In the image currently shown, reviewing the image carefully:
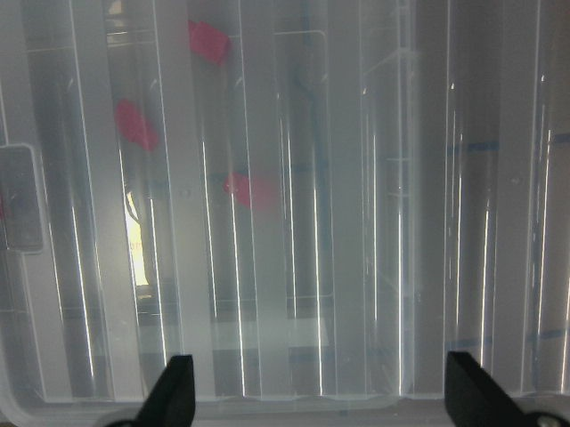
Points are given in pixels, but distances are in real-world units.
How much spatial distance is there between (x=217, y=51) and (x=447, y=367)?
10.16 inches

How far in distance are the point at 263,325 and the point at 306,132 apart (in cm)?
15.8

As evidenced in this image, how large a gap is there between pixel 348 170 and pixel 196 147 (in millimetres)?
117

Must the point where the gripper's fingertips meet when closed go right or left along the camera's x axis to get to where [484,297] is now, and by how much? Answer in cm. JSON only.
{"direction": "right", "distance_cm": 14.2}

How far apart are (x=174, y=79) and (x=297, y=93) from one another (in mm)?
93

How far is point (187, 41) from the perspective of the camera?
0.990ft

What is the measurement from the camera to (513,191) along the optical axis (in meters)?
0.31

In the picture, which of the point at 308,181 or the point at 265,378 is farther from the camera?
the point at 265,378

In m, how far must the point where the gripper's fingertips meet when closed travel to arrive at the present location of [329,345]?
0.18

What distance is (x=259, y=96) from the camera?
1.005 feet

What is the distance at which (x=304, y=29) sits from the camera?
0.30m

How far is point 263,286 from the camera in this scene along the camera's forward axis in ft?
1.08

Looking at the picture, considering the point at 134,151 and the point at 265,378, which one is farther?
the point at 265,378

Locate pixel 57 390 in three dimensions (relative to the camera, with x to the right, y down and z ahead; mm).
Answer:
(-199, 154, 350)

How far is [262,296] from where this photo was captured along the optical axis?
332mm

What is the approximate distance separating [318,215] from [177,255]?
0.382ft

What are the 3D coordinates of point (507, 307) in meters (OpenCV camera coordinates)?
(0.171, 0.077, 0.325)

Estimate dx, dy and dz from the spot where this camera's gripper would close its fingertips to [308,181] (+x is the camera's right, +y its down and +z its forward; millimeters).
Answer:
(3, -83, 156)

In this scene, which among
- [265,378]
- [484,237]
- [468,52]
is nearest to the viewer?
[468,52]

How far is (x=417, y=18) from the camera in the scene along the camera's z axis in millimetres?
294

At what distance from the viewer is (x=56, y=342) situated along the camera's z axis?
0.34 meters

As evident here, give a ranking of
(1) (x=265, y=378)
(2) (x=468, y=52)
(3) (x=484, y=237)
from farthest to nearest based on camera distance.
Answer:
(1) (x=265, y=378) → (3) (x=484, y=237) → (2) (x=468, y=52)

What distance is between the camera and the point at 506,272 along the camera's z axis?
320mm

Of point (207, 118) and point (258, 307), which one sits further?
point (258, 307)

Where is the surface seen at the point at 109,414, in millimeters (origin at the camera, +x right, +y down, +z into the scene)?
(-152, 172, 346)

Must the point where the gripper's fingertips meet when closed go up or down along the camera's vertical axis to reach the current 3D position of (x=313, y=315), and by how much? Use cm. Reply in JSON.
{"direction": "down", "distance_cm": 2.5}

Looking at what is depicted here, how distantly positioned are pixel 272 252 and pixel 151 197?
4.08 inches
